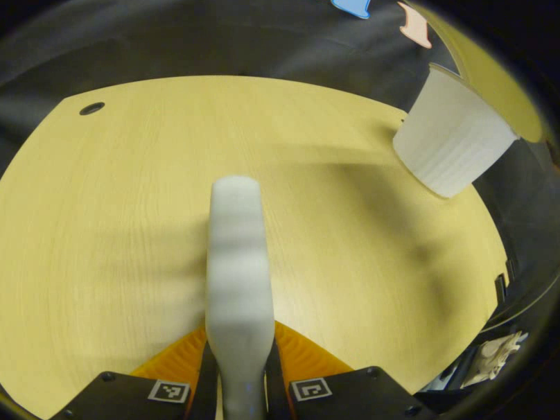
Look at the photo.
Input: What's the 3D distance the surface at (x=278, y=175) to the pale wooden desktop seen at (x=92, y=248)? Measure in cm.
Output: 25.4
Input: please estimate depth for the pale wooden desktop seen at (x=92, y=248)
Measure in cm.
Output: 16.8
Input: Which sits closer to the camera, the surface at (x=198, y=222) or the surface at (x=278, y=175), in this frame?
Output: surface at (x=198, y=222)
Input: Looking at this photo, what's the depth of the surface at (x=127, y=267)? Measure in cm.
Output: 17.3
